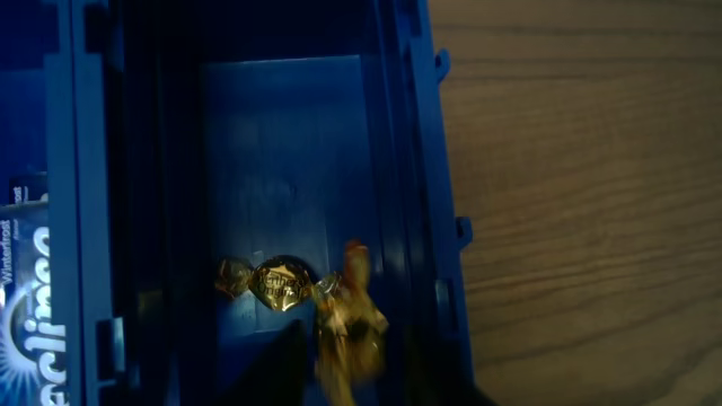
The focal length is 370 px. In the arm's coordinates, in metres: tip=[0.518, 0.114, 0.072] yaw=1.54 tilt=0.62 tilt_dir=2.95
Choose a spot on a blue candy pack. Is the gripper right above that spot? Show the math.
Blue candy pack: pixel (17, 294)
Where the gripper would land: (341, 288)
Gap right in the picture ≈ -0.109 m
Gap up in the picture ≈ 0.002 m
Picture right, in the arm's axes = (cos(yaw), sin(yaw)) = (cos(1.54), sin(1.54)) = (0.031, 1.000)
Picture up, in the arm's axes = (-sin(yaw), cos(yaw)) = (-1.000, 0.031)
Move = gap right × picture right + gap up × picture up = -0.109 × (0.031, 1.000) + 0.002 × (-1.000, 0.031) = (-0.005, -0.109) m
New position = tip + move = (0.518, 0.114) + (-0.005, -0.109) = (0.513, 0.005) m
Distance to move = √((-0.005)² + (-0.109)²) = 0.109 m
Lined up (within 0.02 m)? 0.109 ≥ 0.02, so no
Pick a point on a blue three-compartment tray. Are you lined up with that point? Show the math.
Blue three-compartment tray: pixel (406, 169)
Where the gripper would land: (341, 288)
Gap right in the picture ≈ 0.017 m
Gap up in the picture ≈ 0.047 m
Picture right, in the arm's axes = (cos(yaw), sin(yaw)) = (cos(1.54), sin(1.54)) = (0.031, 1.000)
Picture up, in the arm's axes = (-sin(yaw), cos(yaw)) = (-1.000, 0.031)
Move = gap right × picture right + gap up × picture up = 0.017 × (0.031, 1.000) + 0.047 × (-1.000, 0.031) = (-0.046, 0.018) m
New position = tip + move = (0.518, 0.114) + (-0.046, 0.018) = (0.472, 0.132) m
Distance to move = √((-0.046)² + 0.018²) = 0.049 m
Lined up (within 0.02 m)? 0.049 ≥ 0.02, so no
